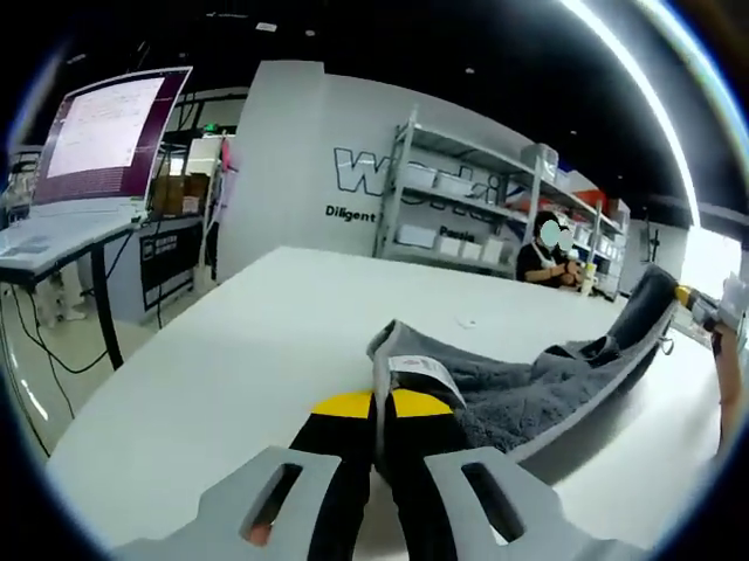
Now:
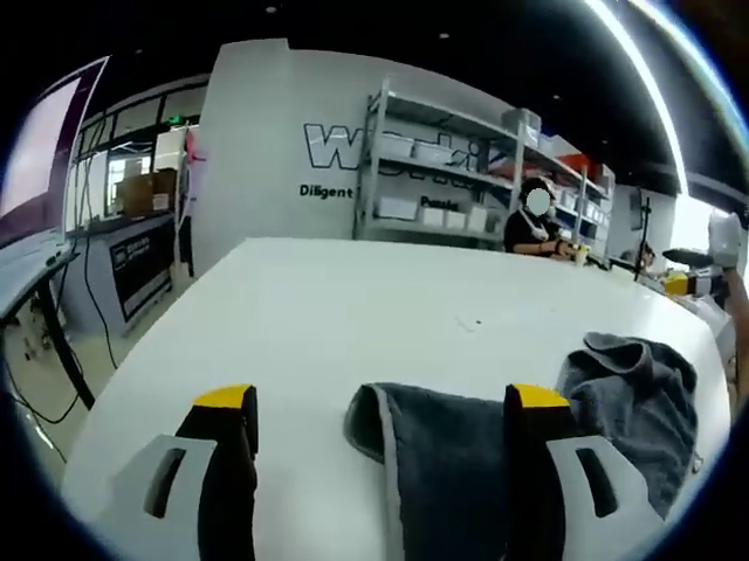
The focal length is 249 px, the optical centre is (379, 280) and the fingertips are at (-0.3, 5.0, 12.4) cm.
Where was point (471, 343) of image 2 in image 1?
[465, 334]
